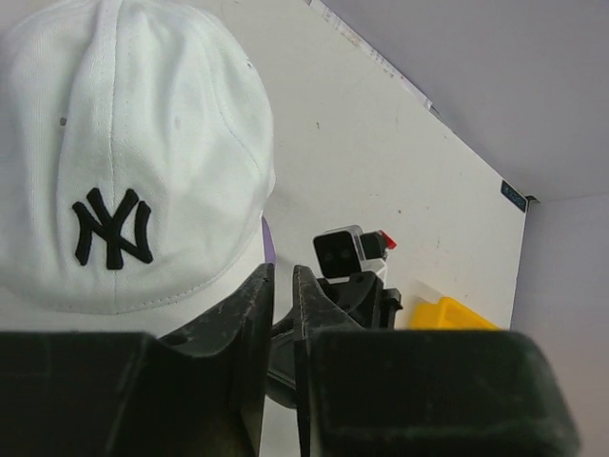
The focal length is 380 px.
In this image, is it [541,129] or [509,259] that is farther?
[509,259]

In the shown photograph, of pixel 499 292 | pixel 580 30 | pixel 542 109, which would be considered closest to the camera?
pixel 580 30

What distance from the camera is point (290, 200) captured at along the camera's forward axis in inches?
20.71

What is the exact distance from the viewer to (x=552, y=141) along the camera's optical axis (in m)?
0.713

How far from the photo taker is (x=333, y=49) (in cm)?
59.4

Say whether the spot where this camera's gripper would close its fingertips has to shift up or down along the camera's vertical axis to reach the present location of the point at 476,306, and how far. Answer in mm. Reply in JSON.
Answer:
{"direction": "down", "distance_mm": 130}

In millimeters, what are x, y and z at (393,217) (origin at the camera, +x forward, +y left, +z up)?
(631, -162, 24)

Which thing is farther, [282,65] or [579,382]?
[579,382]

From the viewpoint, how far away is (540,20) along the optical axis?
513 mm

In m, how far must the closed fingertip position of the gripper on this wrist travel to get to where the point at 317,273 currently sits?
0.393

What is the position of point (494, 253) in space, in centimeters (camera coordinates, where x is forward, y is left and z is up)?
(78.4, -41.6, -4.6)

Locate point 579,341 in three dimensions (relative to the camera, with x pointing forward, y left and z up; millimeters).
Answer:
(723, -554, -214)

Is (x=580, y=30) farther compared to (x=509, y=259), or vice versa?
(x=509, y=259)

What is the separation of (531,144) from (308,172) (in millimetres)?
499

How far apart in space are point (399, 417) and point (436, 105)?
792 millimetres

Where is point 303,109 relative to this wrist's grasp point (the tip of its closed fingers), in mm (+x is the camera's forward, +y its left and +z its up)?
(402, -14, 198)

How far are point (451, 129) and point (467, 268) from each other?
0.283 metres

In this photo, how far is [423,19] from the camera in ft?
1.873

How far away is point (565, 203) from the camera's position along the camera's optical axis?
85.8 cm

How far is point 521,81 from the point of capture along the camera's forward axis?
61.3 centimetres

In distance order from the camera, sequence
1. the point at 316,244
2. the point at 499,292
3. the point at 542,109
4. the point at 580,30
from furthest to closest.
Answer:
the point at 499,292, the point at 542,109, the point at 580,30, the point at 316,244

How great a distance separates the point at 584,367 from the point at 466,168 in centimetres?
43.8

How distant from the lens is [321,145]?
56.3 cm

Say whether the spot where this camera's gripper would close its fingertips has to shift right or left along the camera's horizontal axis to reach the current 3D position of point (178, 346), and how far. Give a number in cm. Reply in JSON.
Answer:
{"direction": "left", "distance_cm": 1.7}

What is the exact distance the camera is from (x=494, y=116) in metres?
0.706

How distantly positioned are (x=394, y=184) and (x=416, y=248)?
0.394 ft

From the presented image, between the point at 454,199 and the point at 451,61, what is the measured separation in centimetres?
25.1
